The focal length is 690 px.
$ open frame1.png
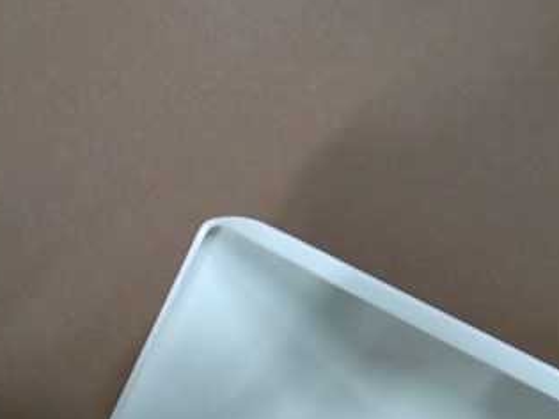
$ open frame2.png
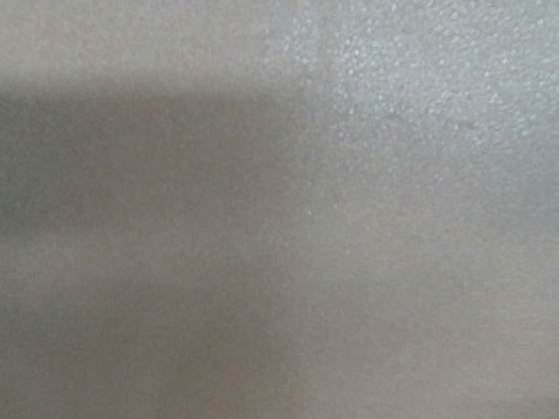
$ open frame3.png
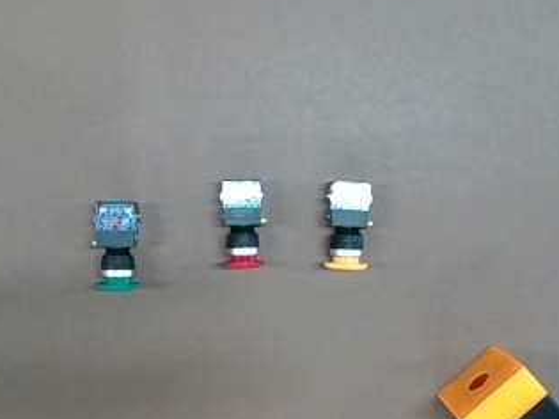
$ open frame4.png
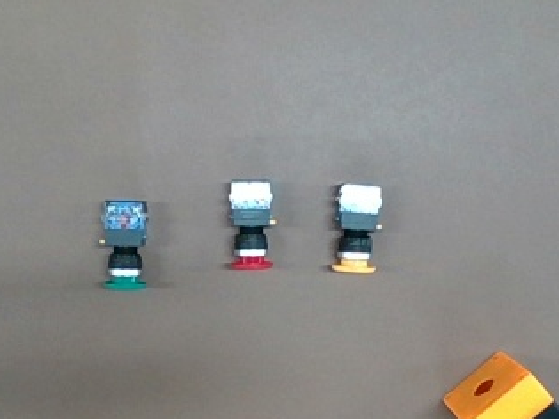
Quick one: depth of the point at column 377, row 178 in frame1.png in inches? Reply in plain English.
In camera coordinates, the point at column 377, row 178 in frame1.png has a depth of 9.9in.
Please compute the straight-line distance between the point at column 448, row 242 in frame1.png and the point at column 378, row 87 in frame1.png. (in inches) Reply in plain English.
The segment joining the point at column 448, row 242 in frame1.png and the point at column 378, row 87 in frame1.png has a length of 2.4in.
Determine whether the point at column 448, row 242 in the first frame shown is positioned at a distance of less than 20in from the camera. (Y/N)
Y.
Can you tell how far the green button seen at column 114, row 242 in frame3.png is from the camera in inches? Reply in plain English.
The distance between the lens and the green button seen at column 114, row 242 in frame3.png is 23.3in.
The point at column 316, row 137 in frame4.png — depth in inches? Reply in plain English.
As far as I can tell, the point at column 316, row 137 in frame4.png is 24.5in from the camera.
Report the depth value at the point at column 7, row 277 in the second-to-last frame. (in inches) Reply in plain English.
Measured from the camera, the point at column 7, row 277 in the second-to-last frame is 24.3in away.
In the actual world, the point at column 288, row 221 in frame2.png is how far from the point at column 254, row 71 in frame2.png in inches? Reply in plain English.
Measured in 3D, the distance from the point at column 288, row 221 in frame2.png to the point at column 254, row 71 in frame2.png is 1.3in.
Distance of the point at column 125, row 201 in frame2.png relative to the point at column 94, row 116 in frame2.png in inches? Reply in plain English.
Going straight from the point at column 94, row 116 in frame2.png to the point at column 125, row 201 in frame2.png covers 0.7in.
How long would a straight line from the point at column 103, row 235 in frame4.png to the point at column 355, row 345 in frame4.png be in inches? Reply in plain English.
Measured point to point, the point at column 103, row 235 in frame4.png and the point at column 355, row 345 in frame4.png are 10.0in apart.
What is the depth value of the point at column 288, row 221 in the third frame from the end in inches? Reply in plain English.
The z-distance from the camera to the point at column 288, row 221 in the third frame from the end is 5.9in.
